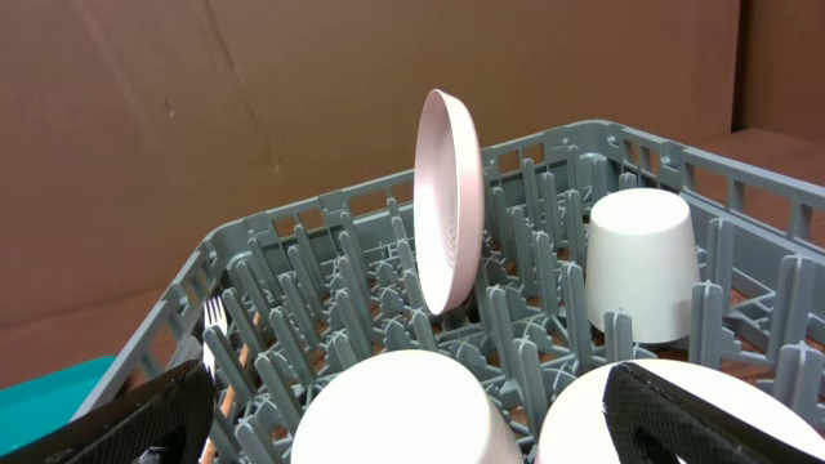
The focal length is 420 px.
<question>Robot self-check: advance 20 centimetres in gripper direction; still short of the pink bowl at [436, 223]? Format: JSON</question>
<answer>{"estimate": true}</answer>
<question>distance left right from fingers to the pink bowl at [436, 223] in cm? Format: JSON Positive means left.</question>
<answer>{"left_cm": -2.4}</answer>
